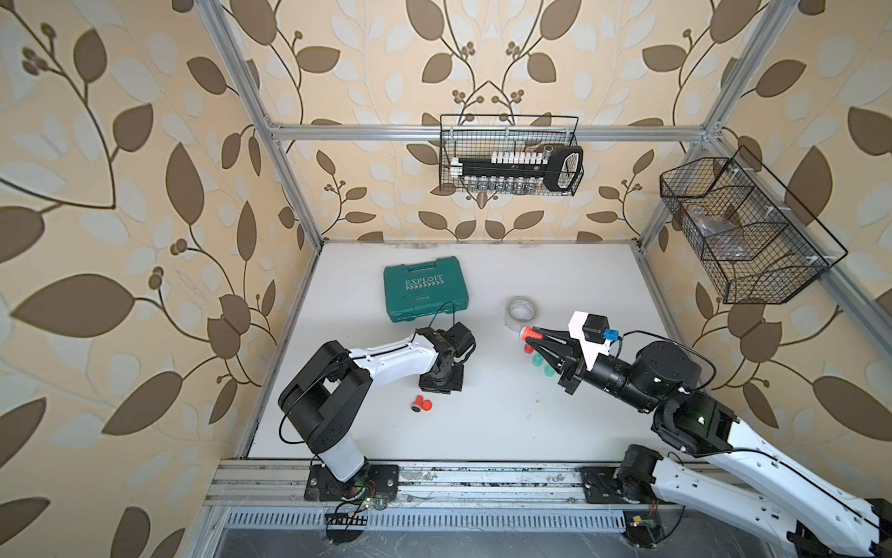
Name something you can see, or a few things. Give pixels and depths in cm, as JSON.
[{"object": "red stamp tilted right", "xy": [416, 408], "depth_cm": 84.9}, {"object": "black white tool in basket", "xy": [560, 169], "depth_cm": 85.3}, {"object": "aluminium cage frame", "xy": [718, 133], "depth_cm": 89.6}, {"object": "plastic bag in basket", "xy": [724, 239], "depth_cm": 71.5}]
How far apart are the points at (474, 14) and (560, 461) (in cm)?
101.7
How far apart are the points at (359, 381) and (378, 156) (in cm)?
73.9
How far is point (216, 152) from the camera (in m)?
0.769
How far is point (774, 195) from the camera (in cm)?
74.3
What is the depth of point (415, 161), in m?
1.012
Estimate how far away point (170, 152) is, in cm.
65.0
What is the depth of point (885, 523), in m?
0.412
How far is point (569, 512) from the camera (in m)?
0.725
